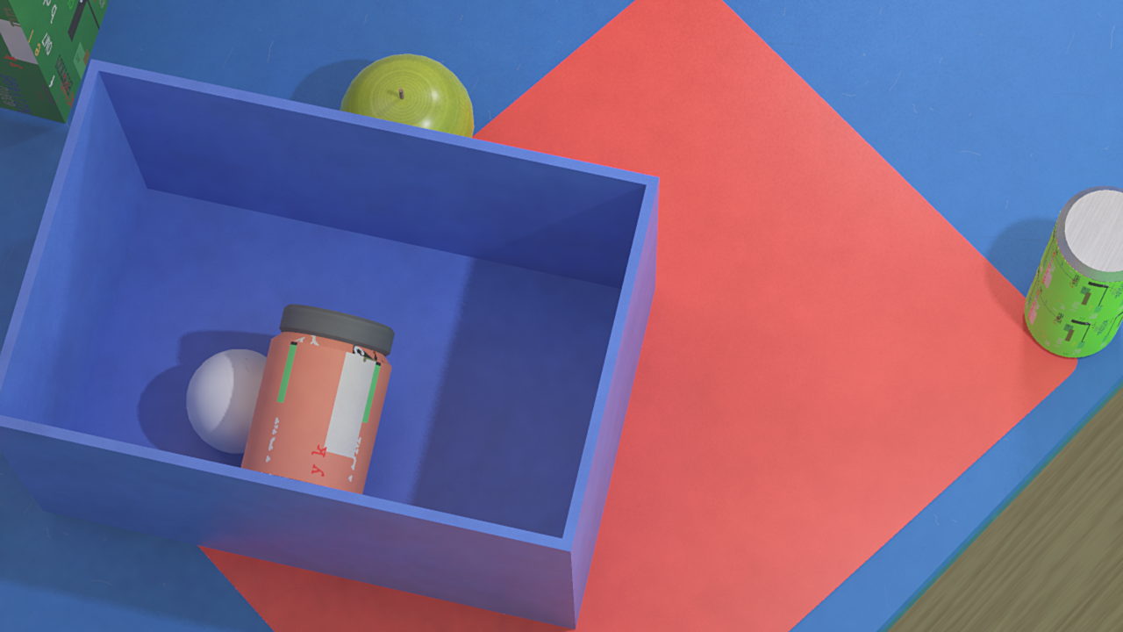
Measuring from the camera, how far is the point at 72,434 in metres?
1.461

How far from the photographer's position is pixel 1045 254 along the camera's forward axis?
5.140ft

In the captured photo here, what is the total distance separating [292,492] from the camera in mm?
1454

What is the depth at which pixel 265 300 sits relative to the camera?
5.441 feet

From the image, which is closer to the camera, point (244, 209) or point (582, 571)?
point (582, 571)

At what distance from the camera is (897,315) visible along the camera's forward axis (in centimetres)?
165.2

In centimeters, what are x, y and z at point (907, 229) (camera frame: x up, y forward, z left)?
(4.9, 166.8, -19.5)

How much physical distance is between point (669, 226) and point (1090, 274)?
0.262m

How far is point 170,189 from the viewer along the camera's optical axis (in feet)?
5.490

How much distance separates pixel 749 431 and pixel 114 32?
43.8cm

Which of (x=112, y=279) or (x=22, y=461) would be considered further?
(x=112, y=279)

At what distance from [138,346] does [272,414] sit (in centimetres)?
14.1

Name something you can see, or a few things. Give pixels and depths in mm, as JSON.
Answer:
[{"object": "can", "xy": [1080, 276], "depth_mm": 1524}]

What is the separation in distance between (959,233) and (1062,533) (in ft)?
2.541

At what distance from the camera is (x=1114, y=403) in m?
2.423

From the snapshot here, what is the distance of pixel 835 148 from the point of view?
168.5 centimetres

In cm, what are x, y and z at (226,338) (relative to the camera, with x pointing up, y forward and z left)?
(-1.2, 165.2, 18.7)
